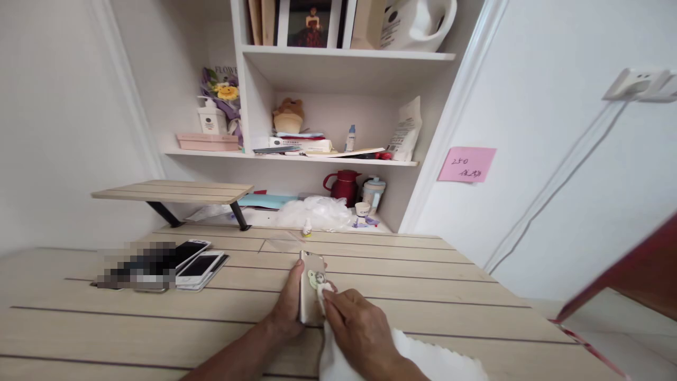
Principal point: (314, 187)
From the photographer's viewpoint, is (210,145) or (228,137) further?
(228,137)

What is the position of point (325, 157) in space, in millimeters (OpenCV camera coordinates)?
(35, -128, 539)

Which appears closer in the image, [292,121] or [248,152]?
[248,152]

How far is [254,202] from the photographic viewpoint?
2.847ft

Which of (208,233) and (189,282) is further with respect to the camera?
(208,233)

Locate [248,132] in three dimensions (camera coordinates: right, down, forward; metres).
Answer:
(-0.207, -0.228, 0.526)

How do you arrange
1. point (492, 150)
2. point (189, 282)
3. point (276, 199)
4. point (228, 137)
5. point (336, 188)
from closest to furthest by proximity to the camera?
point (189, 282)
point (492, 150)
point (228, 137)
point (336, 188)
point (276, 199)

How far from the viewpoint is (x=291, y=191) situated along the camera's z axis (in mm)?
991

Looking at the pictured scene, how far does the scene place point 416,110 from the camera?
48.9cm

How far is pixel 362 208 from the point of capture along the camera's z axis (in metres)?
0.773

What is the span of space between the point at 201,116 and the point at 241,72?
353 mm

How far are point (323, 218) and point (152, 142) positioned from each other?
674mm

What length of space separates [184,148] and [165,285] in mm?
551

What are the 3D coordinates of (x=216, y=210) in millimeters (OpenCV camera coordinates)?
(-439, 136, 746)

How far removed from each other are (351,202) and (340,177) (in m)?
0.175

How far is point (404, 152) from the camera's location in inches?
21.39

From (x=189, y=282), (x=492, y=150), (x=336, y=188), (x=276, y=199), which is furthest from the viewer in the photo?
(x=276, y=199)

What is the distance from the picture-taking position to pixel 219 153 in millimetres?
610

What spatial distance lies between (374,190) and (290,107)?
23.39 inches

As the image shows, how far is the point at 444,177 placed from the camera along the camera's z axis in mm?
537

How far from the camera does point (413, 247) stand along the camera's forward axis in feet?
1.770

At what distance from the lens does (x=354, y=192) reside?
0.847m

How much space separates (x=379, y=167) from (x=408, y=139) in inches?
14.20
